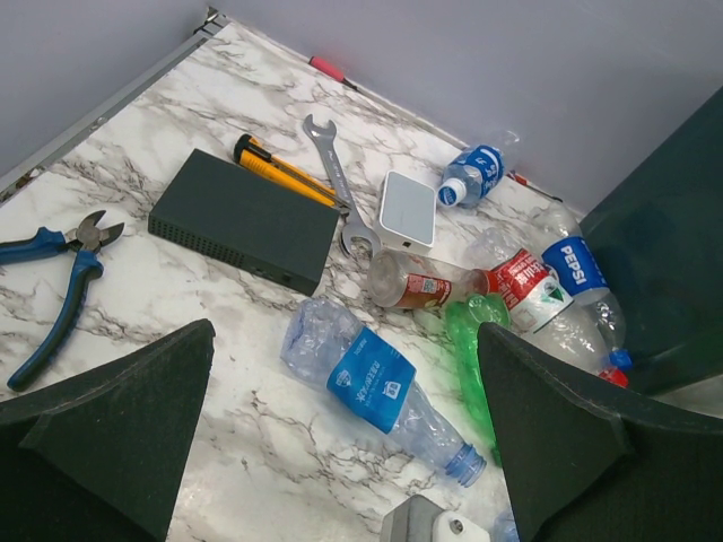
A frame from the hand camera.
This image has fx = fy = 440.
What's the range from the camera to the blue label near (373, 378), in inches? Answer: 14.3 in.
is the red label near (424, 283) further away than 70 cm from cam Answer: No.
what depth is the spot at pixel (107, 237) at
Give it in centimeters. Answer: 35.9 cm.
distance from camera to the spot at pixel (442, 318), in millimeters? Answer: 479 mm.
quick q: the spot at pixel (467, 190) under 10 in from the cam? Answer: No.
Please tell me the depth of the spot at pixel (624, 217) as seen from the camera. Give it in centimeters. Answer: 55.8 cm.
